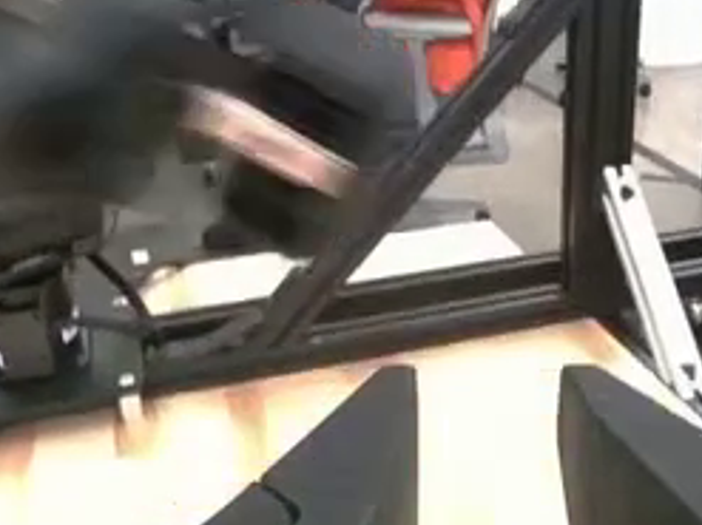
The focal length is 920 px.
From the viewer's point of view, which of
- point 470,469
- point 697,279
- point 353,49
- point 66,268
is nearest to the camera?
point 353,49

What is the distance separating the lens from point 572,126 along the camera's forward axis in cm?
56.3

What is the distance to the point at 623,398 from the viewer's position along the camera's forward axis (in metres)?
0.094

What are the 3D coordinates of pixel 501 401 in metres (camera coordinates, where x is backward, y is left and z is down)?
(-0.532, -0.088, 0.081)

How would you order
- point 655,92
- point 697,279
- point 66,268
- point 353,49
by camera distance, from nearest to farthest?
point 353,49
point 66,268
point 697,279
point 655,92

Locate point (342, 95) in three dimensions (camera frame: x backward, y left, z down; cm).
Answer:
(-22.0, 0.2, -4.0)

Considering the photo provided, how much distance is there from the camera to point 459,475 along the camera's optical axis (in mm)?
474

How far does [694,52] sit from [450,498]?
3637 millimetres

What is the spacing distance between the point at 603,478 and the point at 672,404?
46.2cm

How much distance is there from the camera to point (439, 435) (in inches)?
19.95

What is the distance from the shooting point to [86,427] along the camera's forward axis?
1.764 feet

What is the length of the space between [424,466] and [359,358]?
0.383 ft

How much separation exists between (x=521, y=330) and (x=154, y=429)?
0.792ft

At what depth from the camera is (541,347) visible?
1.923ft

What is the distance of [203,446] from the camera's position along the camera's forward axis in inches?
20.29

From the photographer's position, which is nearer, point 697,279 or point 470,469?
point 470,469

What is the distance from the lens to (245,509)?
71 millimetres

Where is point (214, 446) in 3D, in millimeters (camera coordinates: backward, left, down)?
(-515, 74, 102)

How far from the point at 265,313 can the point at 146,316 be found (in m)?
0.076

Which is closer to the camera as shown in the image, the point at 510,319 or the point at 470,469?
the point at 470,469

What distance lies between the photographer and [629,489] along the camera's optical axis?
0.264 ft

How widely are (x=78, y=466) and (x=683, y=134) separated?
3.215m

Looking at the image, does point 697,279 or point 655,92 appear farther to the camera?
point 655,92
